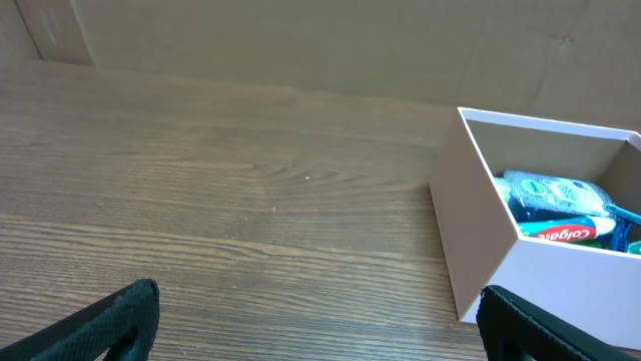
<question>Test item: indicate whether the blue toothpaste tube @ (579, 229) is located left or right of the gripper. Answer in a sentence.</question>
<answer>Relative to my fingers, the blue toothpaste tube @ (579, 229) is on my right.</answer>
<question>How far must the end effector move forward until its tips are level with the blue toothpaste tube @ (579, 229)? Round it. Answer in a sentence.</question>
<answer>Measured along the approach axis, the fingertips are short of the blue toothpaste tube @ (579, 229) by 18cm.</answer>
